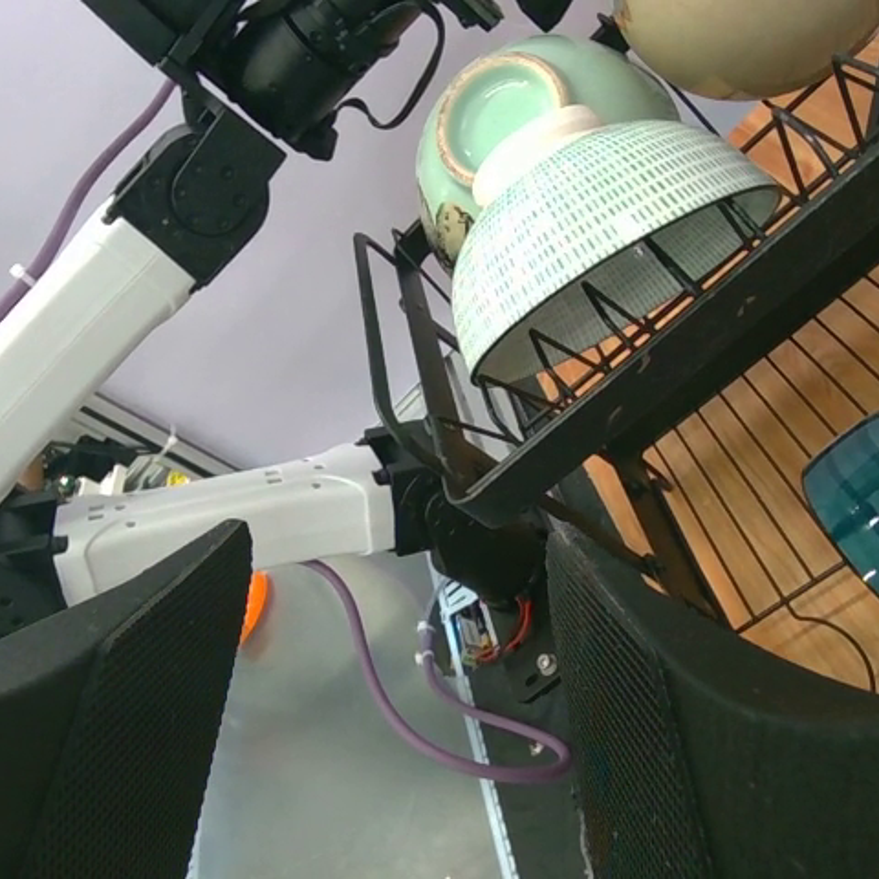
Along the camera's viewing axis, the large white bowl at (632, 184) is 21 cm out.
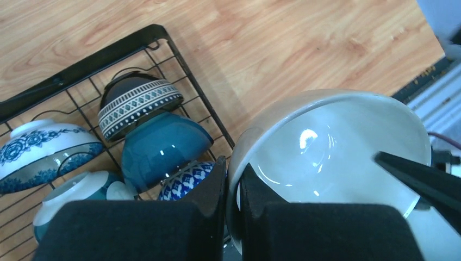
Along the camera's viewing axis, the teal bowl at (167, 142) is 26 cm out.
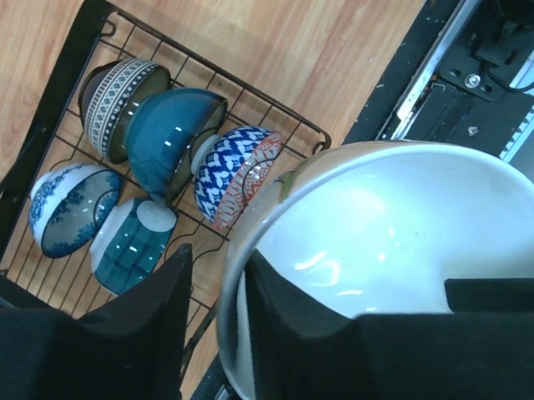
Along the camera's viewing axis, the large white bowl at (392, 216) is 16 cm out.
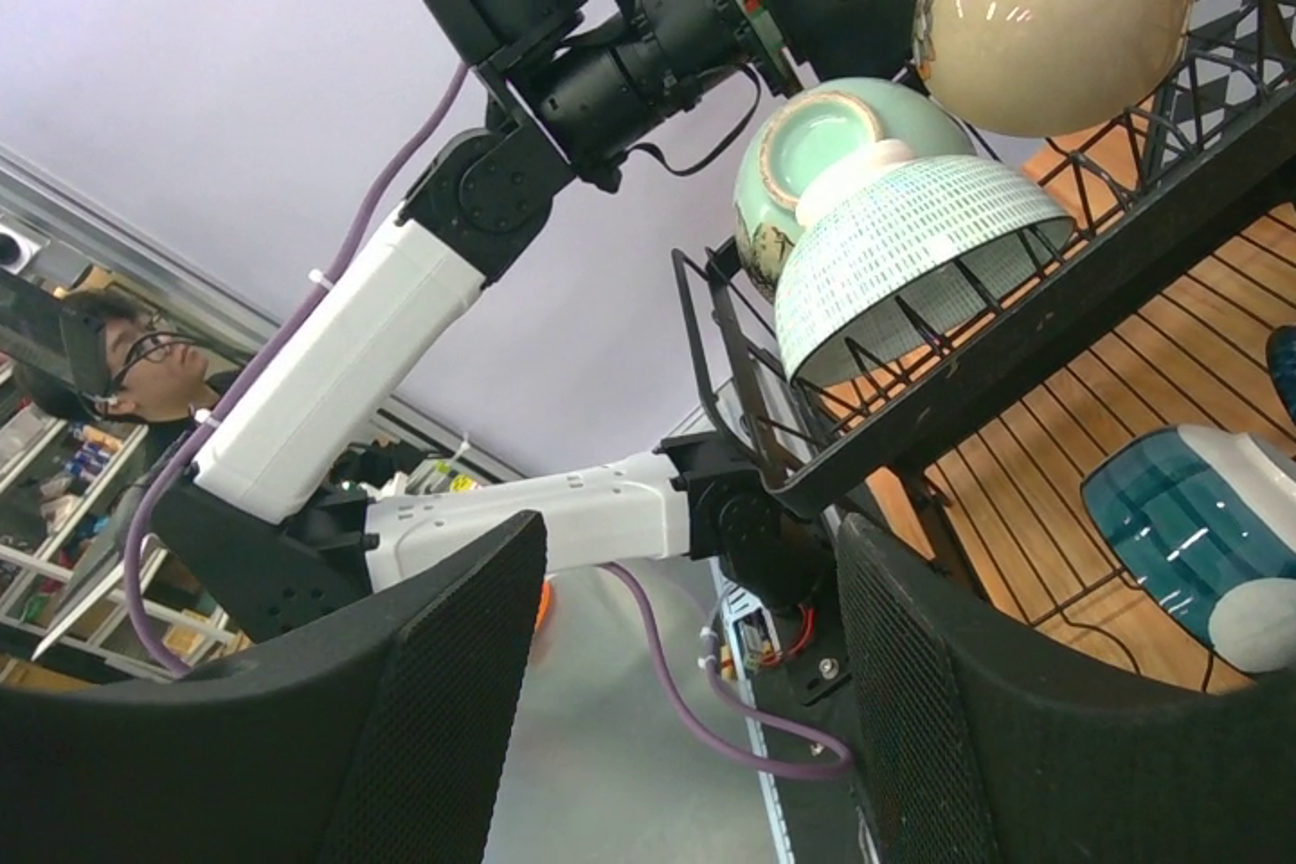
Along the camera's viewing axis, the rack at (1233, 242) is 49 cm out.
